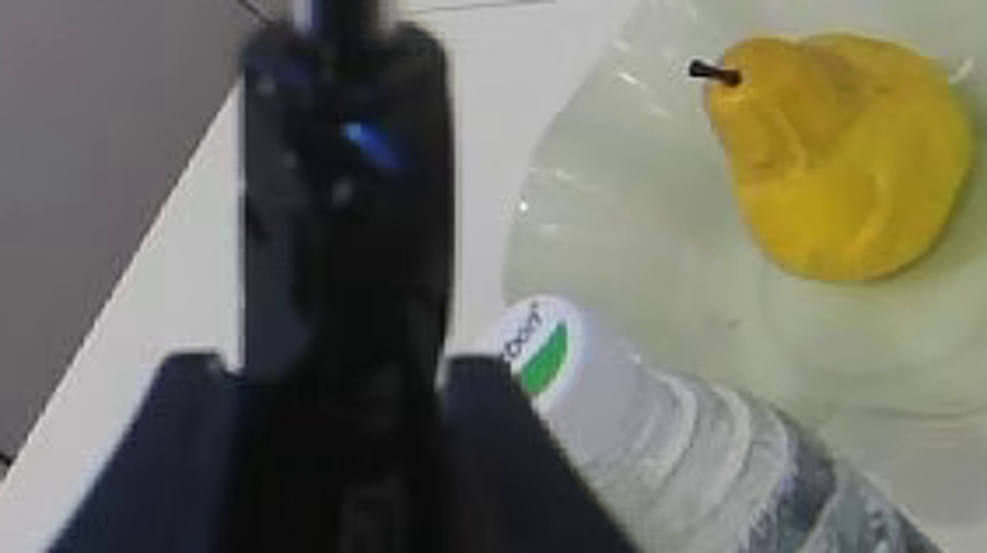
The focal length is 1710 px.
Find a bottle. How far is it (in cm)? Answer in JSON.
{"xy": [778, 540], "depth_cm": 34.1}
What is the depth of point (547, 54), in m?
0.727
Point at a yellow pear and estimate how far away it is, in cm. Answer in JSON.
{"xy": [848, 145], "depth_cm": 48.9}
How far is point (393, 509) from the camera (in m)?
0.102
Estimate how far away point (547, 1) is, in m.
0.753
